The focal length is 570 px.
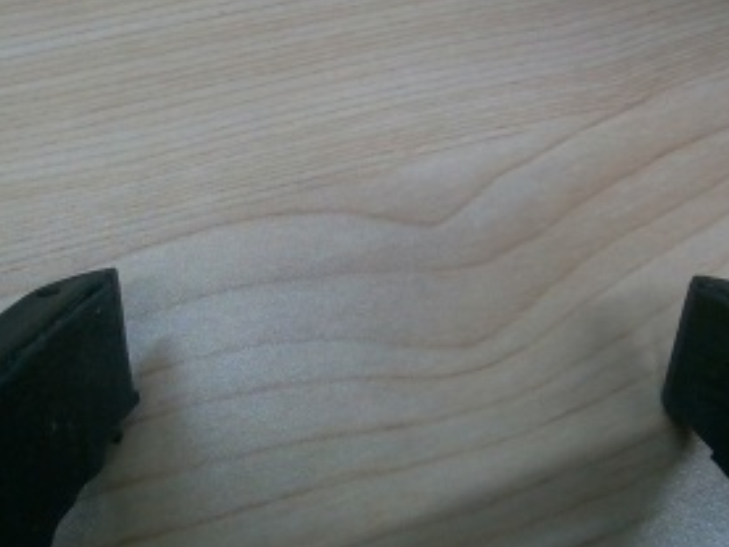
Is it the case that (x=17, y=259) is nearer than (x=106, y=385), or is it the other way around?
(x=106, y=385)

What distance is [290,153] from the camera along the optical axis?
0.130 metres

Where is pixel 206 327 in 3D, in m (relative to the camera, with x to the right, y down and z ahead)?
(-0.032, 0.011, 0.113)

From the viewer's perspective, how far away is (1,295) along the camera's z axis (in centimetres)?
11.2

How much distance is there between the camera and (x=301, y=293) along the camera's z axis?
0.117 meters

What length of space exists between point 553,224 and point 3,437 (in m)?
0.110

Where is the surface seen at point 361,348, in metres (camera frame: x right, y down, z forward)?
(-0.001, 0.015, 0.114)

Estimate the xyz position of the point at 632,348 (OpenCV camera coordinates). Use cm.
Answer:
(5.5, 1.6, 11.9)

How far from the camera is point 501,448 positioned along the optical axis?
0.358ft

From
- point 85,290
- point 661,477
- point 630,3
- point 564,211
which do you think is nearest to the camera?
point 85,290

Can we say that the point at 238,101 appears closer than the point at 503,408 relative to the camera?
No

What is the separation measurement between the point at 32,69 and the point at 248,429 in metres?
0.102

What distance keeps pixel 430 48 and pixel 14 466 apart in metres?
0.128

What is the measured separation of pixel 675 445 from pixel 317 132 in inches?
3.93

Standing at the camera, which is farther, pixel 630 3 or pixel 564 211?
pixel 630 3

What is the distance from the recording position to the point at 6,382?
61 mm

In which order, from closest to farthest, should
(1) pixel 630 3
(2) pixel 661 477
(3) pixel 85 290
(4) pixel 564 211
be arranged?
(3) pixel 85 290, (2) pixel 661 477, (4) pixel 564 211, (1) pixel 630 3

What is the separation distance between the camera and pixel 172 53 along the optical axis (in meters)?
0.140

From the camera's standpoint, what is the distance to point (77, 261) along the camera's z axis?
0.381 feet

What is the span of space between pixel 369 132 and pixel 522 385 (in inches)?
2.60

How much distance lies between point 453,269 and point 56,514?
0.275 ft

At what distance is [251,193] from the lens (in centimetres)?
12.6

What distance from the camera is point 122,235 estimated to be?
0.119 metres
